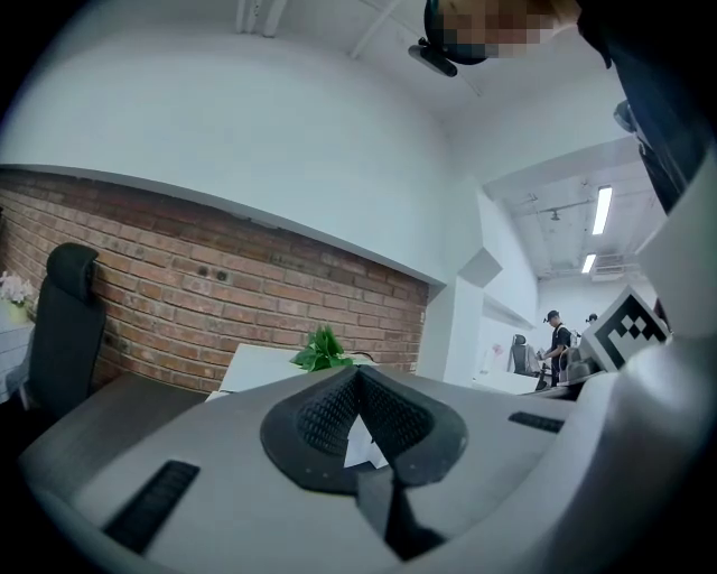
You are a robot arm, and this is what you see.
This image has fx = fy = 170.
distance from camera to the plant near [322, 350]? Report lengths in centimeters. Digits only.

36.4

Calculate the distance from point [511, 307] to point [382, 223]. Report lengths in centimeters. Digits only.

217.7

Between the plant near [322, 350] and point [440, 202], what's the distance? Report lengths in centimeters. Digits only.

111.2

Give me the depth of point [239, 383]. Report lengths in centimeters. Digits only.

22.9

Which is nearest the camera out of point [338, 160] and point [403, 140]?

point [338, 160]

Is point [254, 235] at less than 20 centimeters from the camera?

No

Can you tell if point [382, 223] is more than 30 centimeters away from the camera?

Yes

